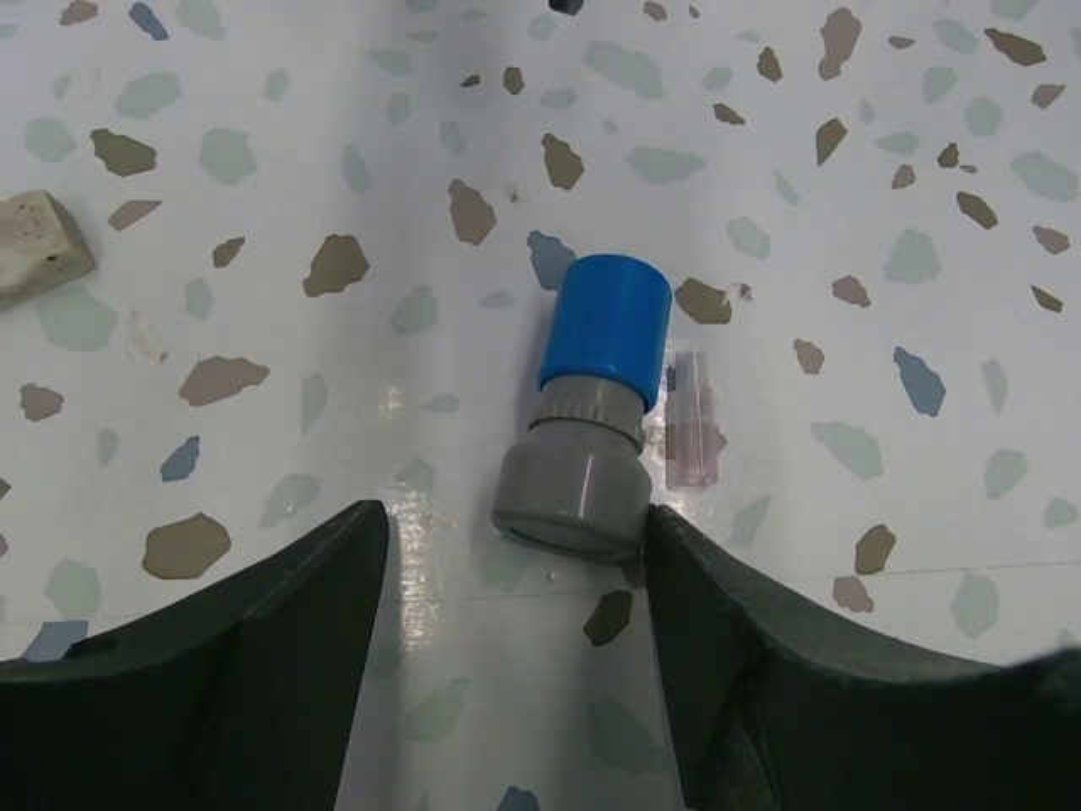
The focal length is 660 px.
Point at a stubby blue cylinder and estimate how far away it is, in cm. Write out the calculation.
Pixel: (610, 321)
Opposite edges: (555, 315), (664, 340)
Size in pixels = √((664 − 555)² + (340 − 315)²) = 112 px
True size ≈ 2.5 cm
Depth = focal length × true size / size in pixels = 660 × 2.5 / 112 = 14.7 cm
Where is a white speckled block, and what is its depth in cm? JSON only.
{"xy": [43, 245], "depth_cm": 15.6}
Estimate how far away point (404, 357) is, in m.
0.166
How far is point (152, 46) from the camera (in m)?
0.190
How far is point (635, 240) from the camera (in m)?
0.181
